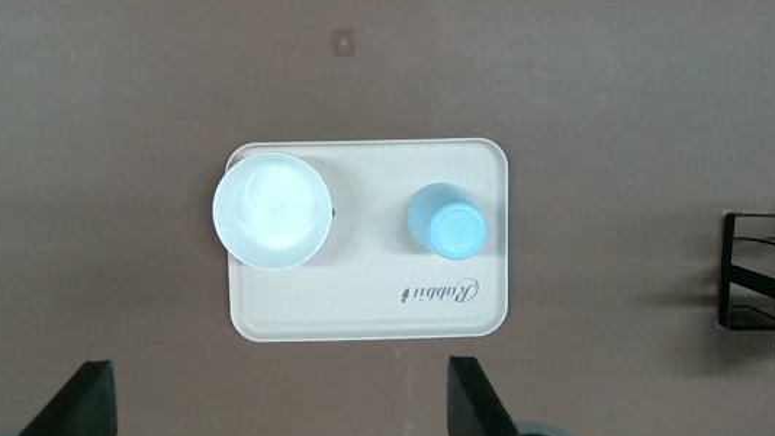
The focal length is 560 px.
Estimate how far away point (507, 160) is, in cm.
61.6
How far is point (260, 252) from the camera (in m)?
0.591
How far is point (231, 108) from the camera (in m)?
0.609
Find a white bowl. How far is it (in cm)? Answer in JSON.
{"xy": [272, 207], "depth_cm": 59.6}
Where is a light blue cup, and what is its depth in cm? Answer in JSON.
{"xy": [446, 221], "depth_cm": 52.7}
